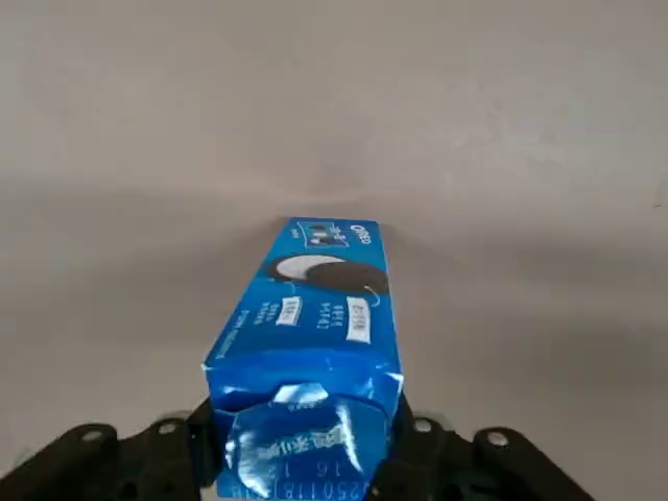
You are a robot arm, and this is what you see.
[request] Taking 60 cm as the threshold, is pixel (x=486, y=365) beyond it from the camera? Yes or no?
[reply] No.
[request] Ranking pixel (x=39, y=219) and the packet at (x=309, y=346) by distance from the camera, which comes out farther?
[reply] It would be pixel (x=39, y=219).
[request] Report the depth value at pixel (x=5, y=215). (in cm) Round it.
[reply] 27 cm.
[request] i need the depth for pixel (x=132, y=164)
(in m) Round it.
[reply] I'd say 0.27 m.
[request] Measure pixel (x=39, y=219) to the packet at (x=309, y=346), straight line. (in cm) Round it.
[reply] Roughly 26 cm in a straight line.
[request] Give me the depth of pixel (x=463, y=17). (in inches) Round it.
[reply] About 11 in.
